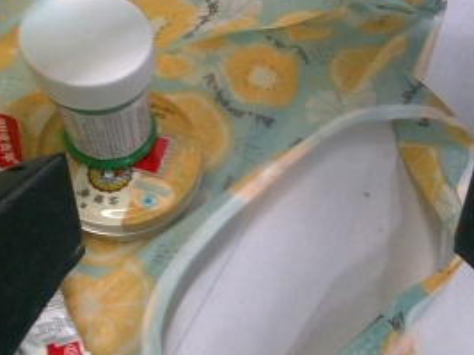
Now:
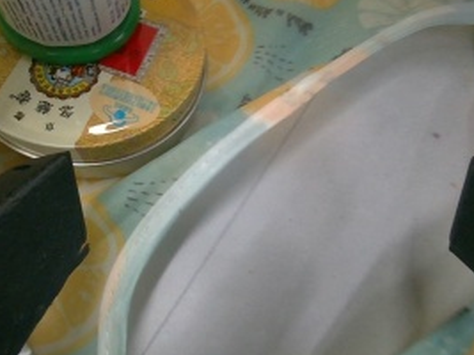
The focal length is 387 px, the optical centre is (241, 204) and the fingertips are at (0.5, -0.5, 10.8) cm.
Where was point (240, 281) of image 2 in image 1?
[233, 307]
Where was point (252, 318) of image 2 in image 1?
[243, 333]
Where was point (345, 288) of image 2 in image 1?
[306, 308]
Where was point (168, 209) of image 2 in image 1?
[182, 261]
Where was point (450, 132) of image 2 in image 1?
[376, 191]
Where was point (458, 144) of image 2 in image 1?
[383, 200]
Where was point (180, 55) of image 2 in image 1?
[184, 157]
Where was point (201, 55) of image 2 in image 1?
[198, 156]
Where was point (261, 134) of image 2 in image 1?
[242, 206]
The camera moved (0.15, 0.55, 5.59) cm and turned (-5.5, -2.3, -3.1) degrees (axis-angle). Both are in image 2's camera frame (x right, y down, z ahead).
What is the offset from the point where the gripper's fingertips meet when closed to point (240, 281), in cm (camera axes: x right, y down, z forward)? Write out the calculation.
Same point in image 1: (233, 307)
Lens distortion: small
With the camera's turn undone = (233, 307) rotated by (5.5, 2.3, 3.1) degrees = (244, 268)
Parallax in y = 268 - 281 = -13 px
Pixels from centre = 268 - 204 = 64 px
Depth = (focal length * move down - pixels from centre * move ahead) / parallax = (387 * 0.55 - 64 * 5.59) / (-13) = (212.85 - 357.76) / (-13) = -144.91 / (-13) = 11.1 cm
Right of the camera = (x - centre x) * depth / focal length = (240 - 241) * 11.1 / 387 = 0.0 cm
Down from the camera = (y - centre y) * depth / focal length = (281 - 204) * 11.1 / 387 = 2.2 cm
From the fingertips = (right, down, depth) - fingertips = (0.0, 2.2, 11.1) - (0.5, -0.5, 10.8) = (-0.5, 2.7, 0.3) cm
Between the fingers? no
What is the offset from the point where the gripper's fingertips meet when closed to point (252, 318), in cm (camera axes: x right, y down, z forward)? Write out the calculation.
Same point in image 1: (243, 333)
Lens distortion: small
With the camera's turn undone = (243, 333) rotated by (5.5, 2.3, 3.1) degrees = (252, 293)
Parallax in y = 293 - 318 = -25 px
Pixels from centre = 293 - 204 = 89 px
Depth = (focal length * move down - pixels from centre * move ahead) / parallax = (387 * 0.55 - 89 * 5.59) / (-25) = (212.85 - 497.51) / (-25) = -284.66 / (-25) = 11.4 cm
Right of the camera = (x - centre x) * depth / focal length = (252 - 241) * 11.4 / 387 = 0.3 cm
Down from the camera = (y - centre y) * depth / focal length = (318 - 204) * 11.4 / 387 = 3.4 cm
From the fingertips = (right, down, depth) - fingertips = (0.3, 3.4, 11.4) - (0.5, -0.5, 10.8) = (-0.2, 3.9, 0.6) cm
Between the fingers? no
